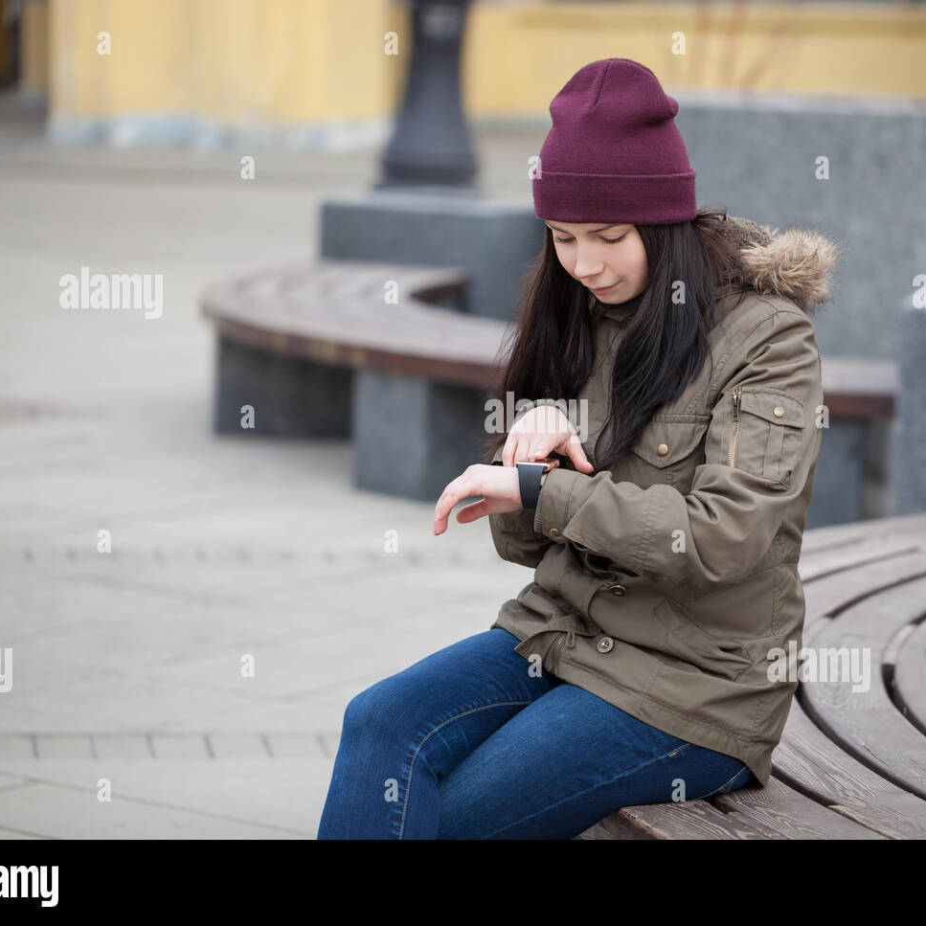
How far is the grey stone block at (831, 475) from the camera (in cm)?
637.1
